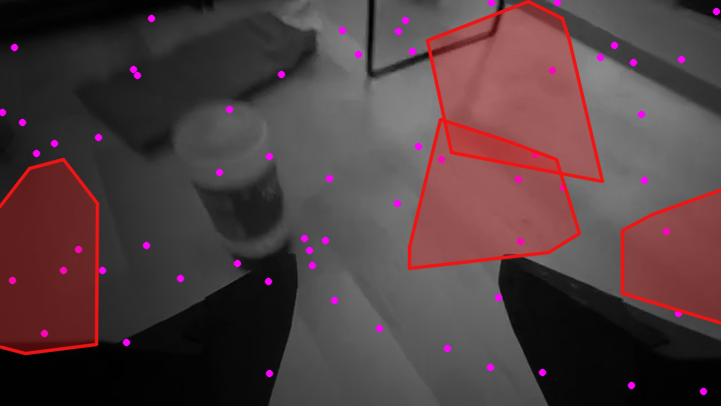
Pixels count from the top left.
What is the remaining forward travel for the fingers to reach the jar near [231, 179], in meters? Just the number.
0.082

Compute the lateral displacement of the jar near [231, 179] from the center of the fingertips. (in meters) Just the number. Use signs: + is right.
-0.078

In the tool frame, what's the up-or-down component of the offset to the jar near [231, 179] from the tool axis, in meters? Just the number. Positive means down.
-0.003

